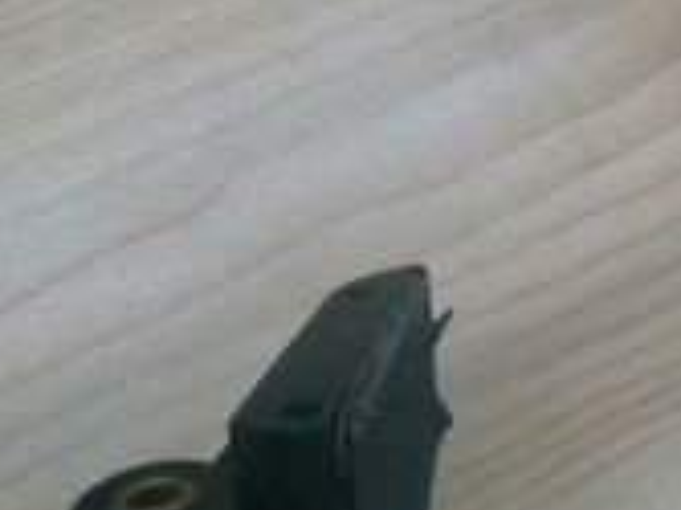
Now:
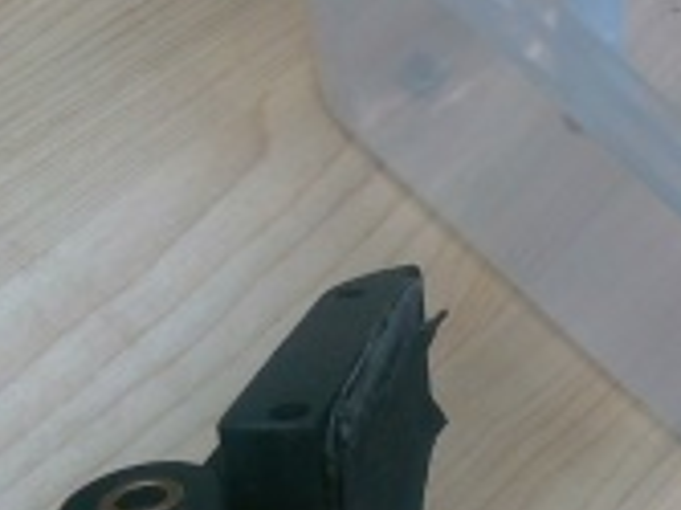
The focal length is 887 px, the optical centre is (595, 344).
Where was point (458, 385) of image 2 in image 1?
out of view
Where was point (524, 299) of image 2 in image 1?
out of view
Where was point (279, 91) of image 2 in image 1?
out of view
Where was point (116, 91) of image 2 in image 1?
out of view
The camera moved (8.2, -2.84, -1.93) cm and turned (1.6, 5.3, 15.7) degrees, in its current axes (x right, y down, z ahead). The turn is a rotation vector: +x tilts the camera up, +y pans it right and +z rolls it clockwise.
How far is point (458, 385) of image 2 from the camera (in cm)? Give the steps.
In image 1: out of view, so can't triangulate
Depth by eye ≈ 22.0 cm
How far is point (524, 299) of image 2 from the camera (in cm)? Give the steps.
In image 1: out of view, so can't triangulate
Depth by eye ≈ 23.1 cm
